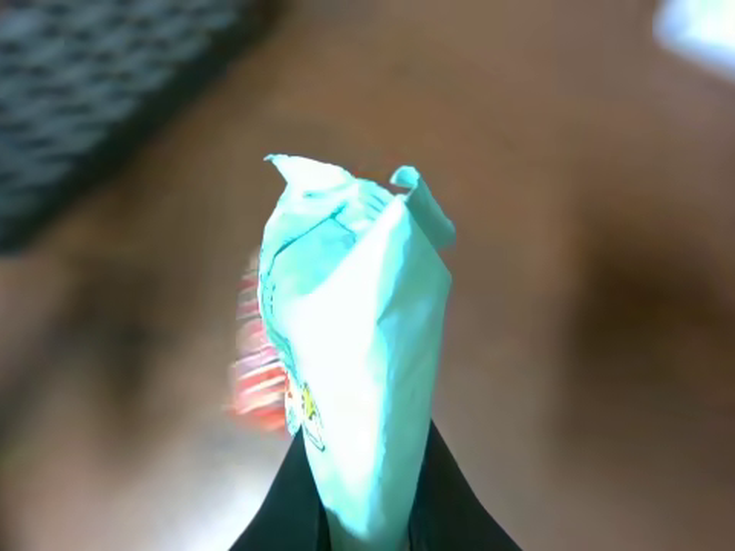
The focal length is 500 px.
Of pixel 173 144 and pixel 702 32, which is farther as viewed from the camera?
pixel 173 144

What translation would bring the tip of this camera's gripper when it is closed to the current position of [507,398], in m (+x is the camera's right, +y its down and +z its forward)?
(0.086, 0.039, 0.202)

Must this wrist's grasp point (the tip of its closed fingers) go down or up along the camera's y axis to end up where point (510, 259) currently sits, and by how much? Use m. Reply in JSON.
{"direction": "up", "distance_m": 0.045}

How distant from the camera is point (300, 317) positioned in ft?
0.251

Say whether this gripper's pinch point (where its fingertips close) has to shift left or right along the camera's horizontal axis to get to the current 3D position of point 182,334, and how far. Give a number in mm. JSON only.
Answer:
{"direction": "left", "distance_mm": 132}

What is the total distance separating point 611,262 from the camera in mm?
308

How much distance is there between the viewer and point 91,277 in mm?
395

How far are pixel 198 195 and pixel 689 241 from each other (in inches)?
13.60

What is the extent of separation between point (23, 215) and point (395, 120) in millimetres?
301

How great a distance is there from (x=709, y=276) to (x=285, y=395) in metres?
0.260

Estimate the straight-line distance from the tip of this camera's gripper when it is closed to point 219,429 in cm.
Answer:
26.5

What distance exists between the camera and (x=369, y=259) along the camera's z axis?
7.0 cm

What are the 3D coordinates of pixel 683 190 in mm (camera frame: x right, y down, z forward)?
(196, -53, 311)

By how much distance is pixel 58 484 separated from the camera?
0.345m

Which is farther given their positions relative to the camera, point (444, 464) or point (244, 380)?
point (244, 380)

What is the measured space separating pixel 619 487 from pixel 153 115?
41.5cm

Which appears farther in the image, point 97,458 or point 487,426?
point 97,458

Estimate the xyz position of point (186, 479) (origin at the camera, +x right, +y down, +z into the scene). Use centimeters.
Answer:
(-12.1, 13.6, 32.6)

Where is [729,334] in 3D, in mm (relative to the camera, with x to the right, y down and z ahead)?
(202, 33, 281)

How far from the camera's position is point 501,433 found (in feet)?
0.957

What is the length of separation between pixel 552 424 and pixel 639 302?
89 mm

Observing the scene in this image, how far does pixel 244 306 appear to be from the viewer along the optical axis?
0.355 metres

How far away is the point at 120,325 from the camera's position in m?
0.375

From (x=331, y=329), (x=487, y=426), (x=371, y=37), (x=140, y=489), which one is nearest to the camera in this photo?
(x=331, y=329)

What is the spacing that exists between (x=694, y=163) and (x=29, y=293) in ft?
1.651

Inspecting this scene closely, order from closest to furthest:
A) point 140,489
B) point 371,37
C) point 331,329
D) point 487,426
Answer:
point 331,329 → point 487,426 → point 140,489 → point 371,37

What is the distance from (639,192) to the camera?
1.039ft
